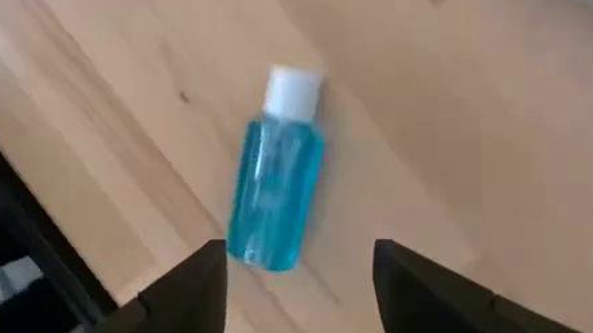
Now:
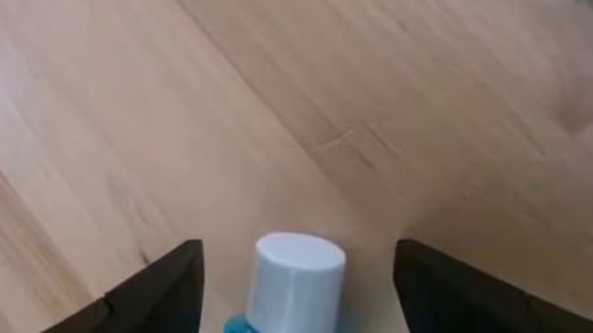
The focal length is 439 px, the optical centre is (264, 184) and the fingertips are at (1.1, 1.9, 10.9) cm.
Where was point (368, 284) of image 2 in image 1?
[334, 101]
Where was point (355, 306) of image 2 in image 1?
[327, 118]
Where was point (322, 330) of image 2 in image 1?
[305, 115]
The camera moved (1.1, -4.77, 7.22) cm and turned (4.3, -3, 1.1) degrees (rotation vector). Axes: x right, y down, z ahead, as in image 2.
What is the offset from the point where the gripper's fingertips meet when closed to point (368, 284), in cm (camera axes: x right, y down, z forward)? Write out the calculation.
Same point in image 1: (334, 101)
Lens distortion: small
Corrected for the turn = (334, 101) rotated by (-4.3, 3, -1.1) degrees = (356, 133)
Shift in y = 133 - 284 = -151 px
Pixels from centre = 133 - 184 = -51 px
Depth = (focal length * move down - pixels from centre * move ahead) / shift = (439 * (-4.77) - (-51) * 7.22) / (-151) = (-2094.03 - (-368.22)) / (-151) = -1725.81 / (-151) = 11.4 cm
Right of the camera = (x - centre x) * depth / focal length = (368 - 264) * 11.4 / 439 = 2.7 cm
Down from the camera = (y - centre y) * depth / focal length = (284 - 184) * 11.4 / 439 = 2.6 cm
From the fingertips = (right, down, depth) - fingertips = (2.7, 2.6, 11.4) - (1.1, 1.9, 10.9) = (1.6, 0.7, 0.5) cm
Would closing now pinch that exact spot? yes
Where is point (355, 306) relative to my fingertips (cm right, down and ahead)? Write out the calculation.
Same point in image 1: (327, 118)
Lens distortion: small
Corrected for the turn = (327, 118) rotated by (-4.3, 3, -1.1) degrees = (349, 150)
Shift in y = 150 - 306 = -156 px
Pixels from centre = 150 - 184 = -34 px
Depth = (focal length * move down - pixels from centre * move ahead) / shift = (439 * (-4.77) - (-34) * 7.22) / (-156) = (-2094.03 - (-245.48)) / (-156) = -1848.55 / (-156) = 11.8 cm
Right of the camera = (x - centre x) * depth / focal length = (355 - 264) * 11.8 / 439 = 2.4 cm
Down from the camera = (y - centre y) * depth / focal length = (306 - 184) * 11.8 / 439 = 3.3 cm
From the fingertips = (right, down, depth) - fingertips = (2.4, 3.3, 11.8) - (1.1, 1.9, 10.9) = (1.3, 1.4, 0.9) cm
Would closing now pinch that exact spot? maybe
